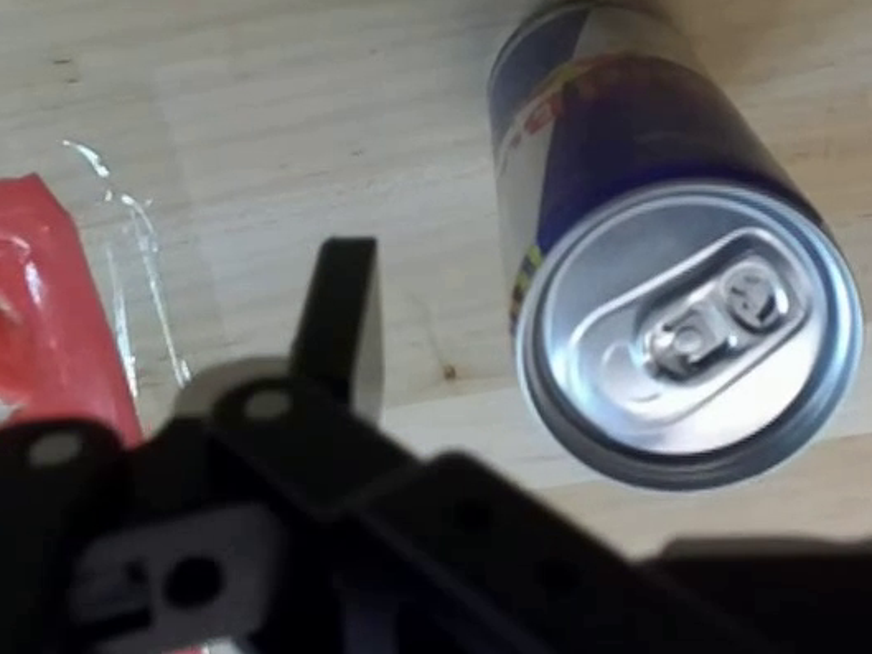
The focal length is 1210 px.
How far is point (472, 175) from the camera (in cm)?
29.5
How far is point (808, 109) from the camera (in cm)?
29.2
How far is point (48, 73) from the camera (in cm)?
28.5
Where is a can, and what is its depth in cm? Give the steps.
Location: (622, 135)
Opposite edges: (503, 256), (824, 222)
Span in pixels = √((824 - 503)² + (256 - 222)²) = 323 px
True span ≈ 4.8 cm
Distance from the camera = focal length · true span / span in pixels = 1210 · 4.8 / 323 = 18.0 cm
